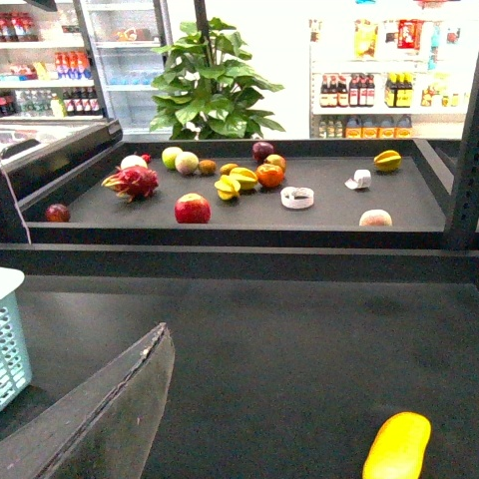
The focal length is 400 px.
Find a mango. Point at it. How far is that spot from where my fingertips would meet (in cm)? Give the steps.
Where the fingertips would meet: at (326, 333), depth ≈ 10.0 cm
Mango: at (399, 447), depth ≈ 47.7 cm
Ahead = object depth - fingertip depth = 47.7 - 10.0 = 37.7 cm
Right of the fingertips ≈ 11.9 cm
Down from the fingertips ≈ 22.4 cm
Total distance = sqrt(ahead^2 + right^2 + down^2) = sqrt(37.7^2 + 11.9^2 + 22.4^2) = 45.4 cm
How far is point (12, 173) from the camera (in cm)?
104.4
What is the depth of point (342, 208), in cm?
112.8
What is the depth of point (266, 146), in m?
1.447
